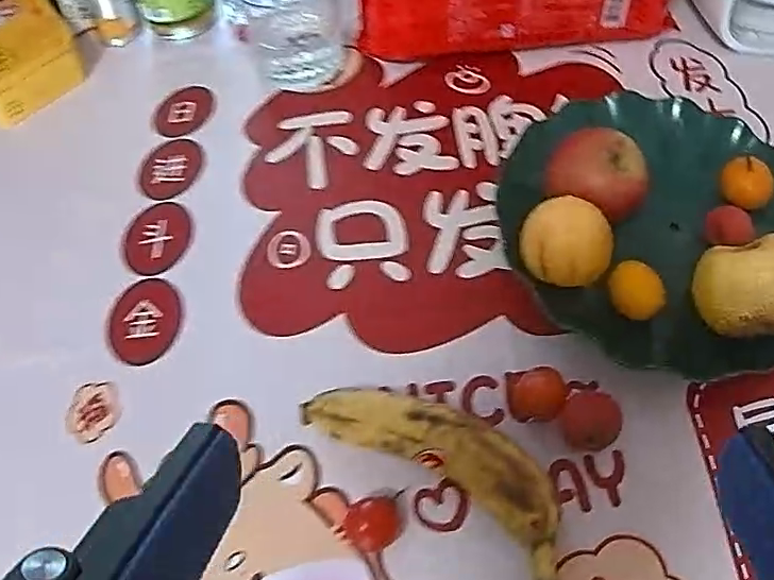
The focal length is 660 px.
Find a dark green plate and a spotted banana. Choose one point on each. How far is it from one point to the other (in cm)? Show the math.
Dark green plate: pixel (688, 159), depth ≈ 46.6 cm
Spotted banana: pixel (451, 451), depth ≈ 30.9 cm
Difference across the image ≈ 24.0 cm
Depth difference = 46.6 - 30.9 = 15.7 cm
Total distance = sqrt(difference across the image^2 + depth difference^2) = sqrt(24.0^2 + 15.7^2) = 28.7 cm
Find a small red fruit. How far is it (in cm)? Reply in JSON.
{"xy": [728, 225], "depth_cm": 39.7}
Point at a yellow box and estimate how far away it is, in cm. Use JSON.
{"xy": [17, 53], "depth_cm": 47.7}
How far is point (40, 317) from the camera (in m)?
0.373
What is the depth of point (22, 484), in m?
0.304
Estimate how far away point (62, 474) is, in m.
0.312
